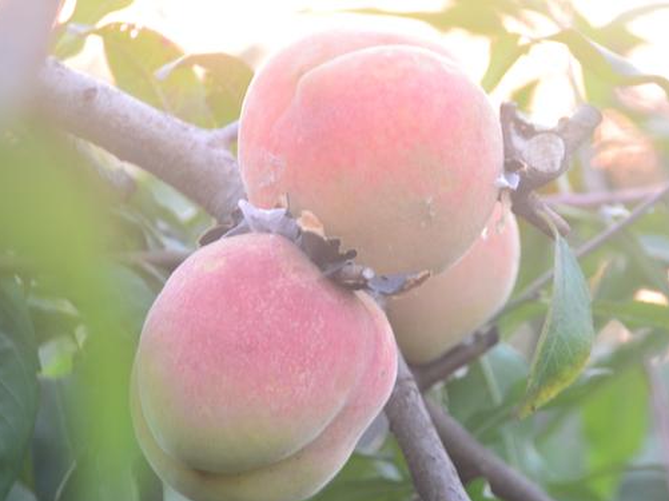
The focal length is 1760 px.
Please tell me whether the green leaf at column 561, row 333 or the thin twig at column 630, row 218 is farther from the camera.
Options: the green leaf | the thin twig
the thin twig
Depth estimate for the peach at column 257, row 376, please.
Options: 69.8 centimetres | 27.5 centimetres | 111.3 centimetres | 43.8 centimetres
43.8 centimetres
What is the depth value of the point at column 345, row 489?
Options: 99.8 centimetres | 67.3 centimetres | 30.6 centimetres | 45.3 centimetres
67.3 centimetres
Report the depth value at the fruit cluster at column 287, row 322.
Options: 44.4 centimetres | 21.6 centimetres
44.4 centimetres
